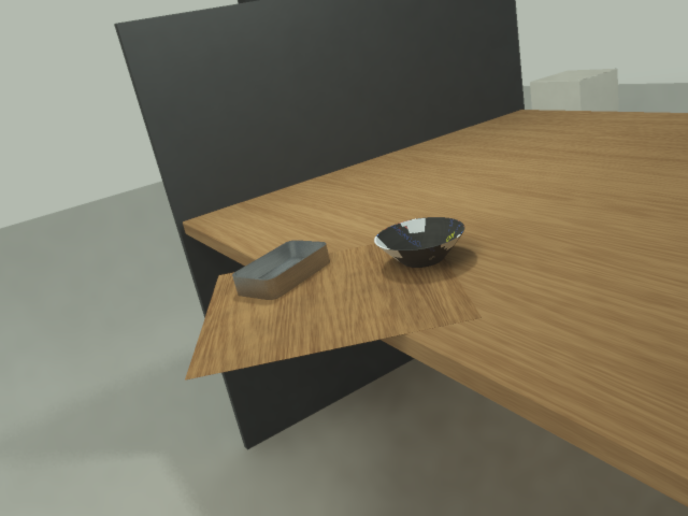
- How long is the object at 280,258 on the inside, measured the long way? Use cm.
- 13 centimetres.
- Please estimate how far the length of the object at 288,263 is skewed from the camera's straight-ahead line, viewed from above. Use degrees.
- 40 deg.
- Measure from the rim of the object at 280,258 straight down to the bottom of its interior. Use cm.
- 3 centimetres.
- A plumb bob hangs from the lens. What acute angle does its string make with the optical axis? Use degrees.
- 69 deg.
